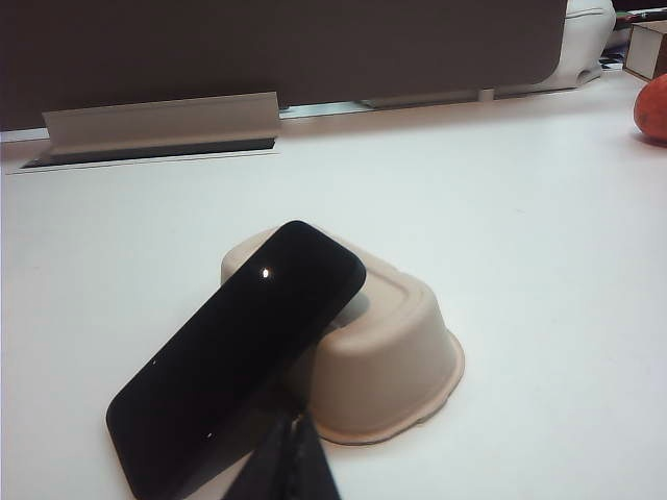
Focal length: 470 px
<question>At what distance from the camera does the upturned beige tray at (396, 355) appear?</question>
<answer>around 10.0 inches</answer>
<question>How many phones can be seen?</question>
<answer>There is one phone.</answer>
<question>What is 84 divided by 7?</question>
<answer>84 divided by 7 is 12.</answer>
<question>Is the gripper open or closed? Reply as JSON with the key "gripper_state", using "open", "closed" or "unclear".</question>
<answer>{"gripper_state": "unclear"}</answer>
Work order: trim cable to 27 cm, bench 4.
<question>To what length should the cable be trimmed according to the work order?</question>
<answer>27 cm</answer>
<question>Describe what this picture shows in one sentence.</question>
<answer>A black smartphone leans against an upturned beige container on a white surface, with a large dark panel and a few other objects in the background.</answer>
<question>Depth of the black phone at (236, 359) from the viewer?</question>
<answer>around 10.1 inches</answer>
